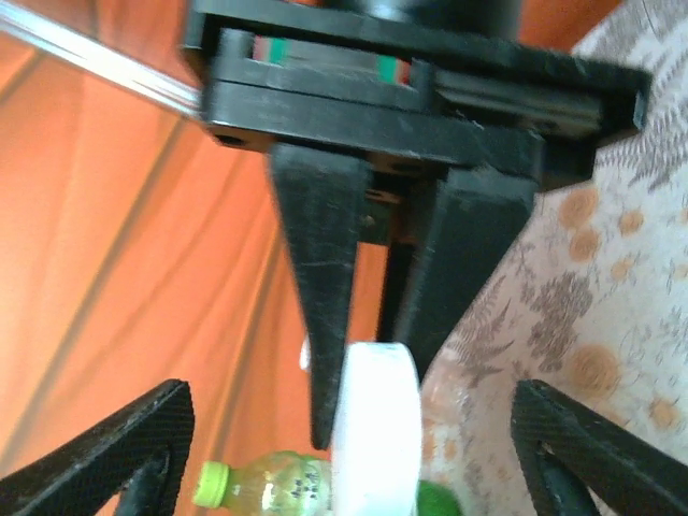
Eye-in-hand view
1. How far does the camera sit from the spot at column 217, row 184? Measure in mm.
652mm
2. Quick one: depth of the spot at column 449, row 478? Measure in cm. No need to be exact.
39cm
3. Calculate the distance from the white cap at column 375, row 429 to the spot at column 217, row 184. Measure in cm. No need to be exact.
62cm
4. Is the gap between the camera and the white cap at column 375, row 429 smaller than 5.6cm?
no
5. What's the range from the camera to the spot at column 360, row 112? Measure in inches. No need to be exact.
3in
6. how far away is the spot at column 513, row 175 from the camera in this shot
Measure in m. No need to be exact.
0.08m
